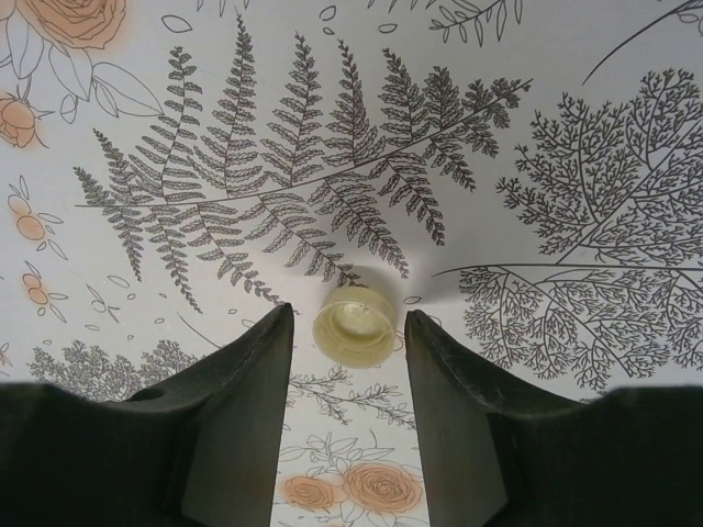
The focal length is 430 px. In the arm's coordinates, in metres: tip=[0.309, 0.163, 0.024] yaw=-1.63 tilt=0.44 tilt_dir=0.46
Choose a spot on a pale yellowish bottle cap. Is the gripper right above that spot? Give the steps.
Pale yellowish bottle cap: at (355, 323)
Where the gripper would land: (353, 305)
Offset right in the picture ≈ 0.001 m
Offset up in the picture ≈ -0.010 m
Picture right, in the arm's axes = (cos(yaw), sin(yaw)) = (cos(-1.63), sin(-1.63)) = (-0.059, -0.998)
Picture up, in the arm's axes = (-sin(yaw), cos(yaw)) = (0.998, -0.059)
Move = offset right × picture right + offset up × picture up = 0.001 × (-0.059, -0.998) + (-0.010) × (0.998, -0.059) = (-0.010, 0.000) m
New position = tip + move = (0.309, 0.163) + (-0.010, 0.000) = (0.299, 0.163) m
Length of the move = √((-0.010)² + 0.000²) = 0.010 m
Lined up (within 0.02 m)? 0.010 < 0.02, so yes
